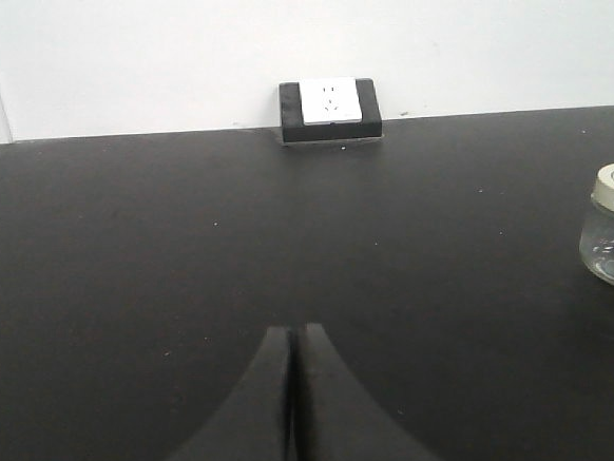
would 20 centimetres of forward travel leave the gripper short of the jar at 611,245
yep
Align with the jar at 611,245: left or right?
right
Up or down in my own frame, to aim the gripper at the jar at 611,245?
down
